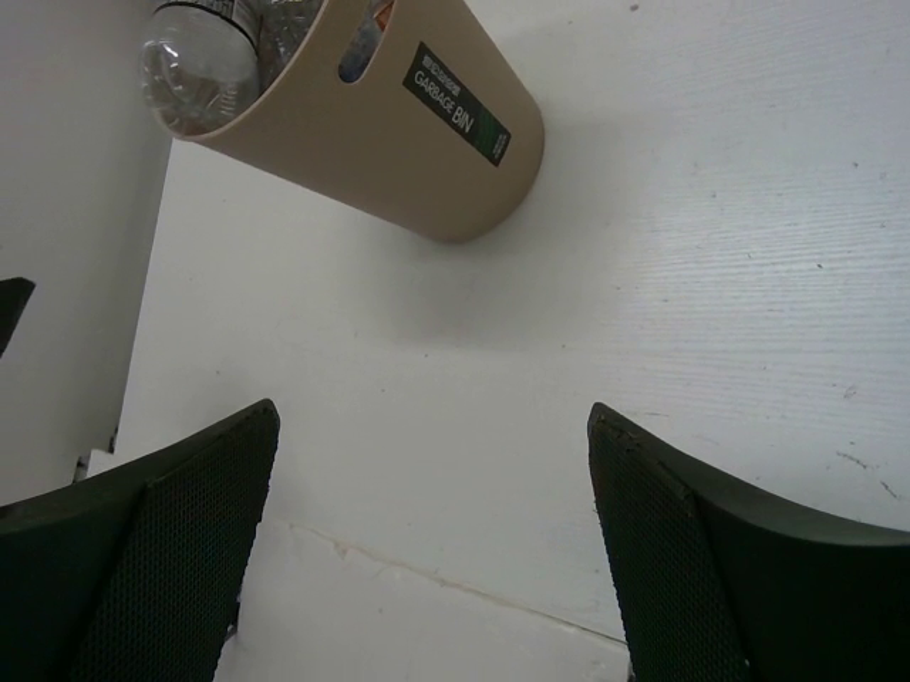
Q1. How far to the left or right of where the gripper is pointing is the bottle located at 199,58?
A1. 130 millimeters left.

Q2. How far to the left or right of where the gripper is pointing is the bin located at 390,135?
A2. 35 millimeters left.

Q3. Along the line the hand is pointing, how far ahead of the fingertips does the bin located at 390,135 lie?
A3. Around 233 millimeters.

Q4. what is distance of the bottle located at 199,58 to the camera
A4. Around 290 millimeters.

